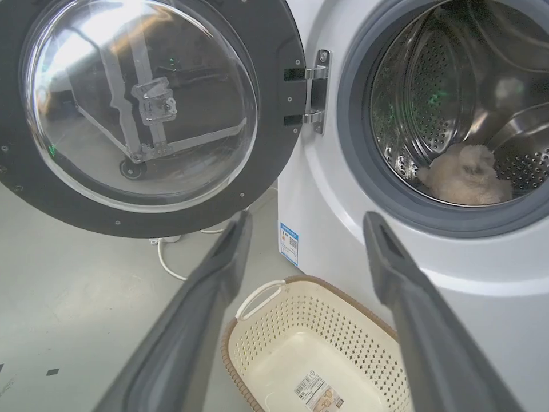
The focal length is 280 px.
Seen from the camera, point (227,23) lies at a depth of 37 cm.
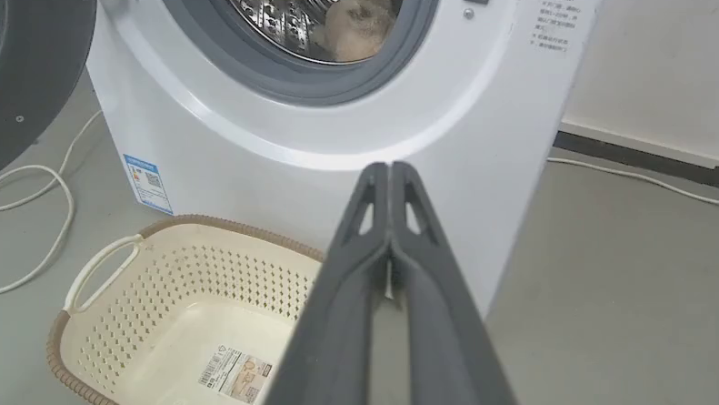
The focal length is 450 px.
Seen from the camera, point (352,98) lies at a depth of 48 cm.
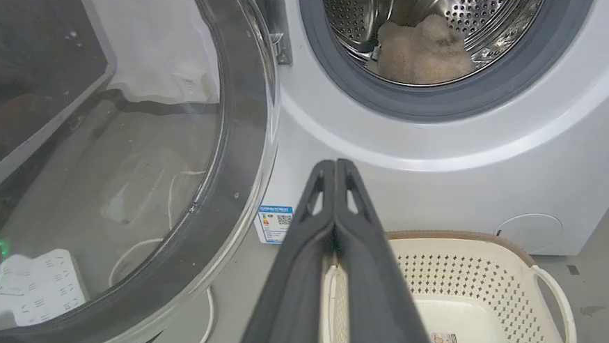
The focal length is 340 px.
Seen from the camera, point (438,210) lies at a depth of 56 cm.
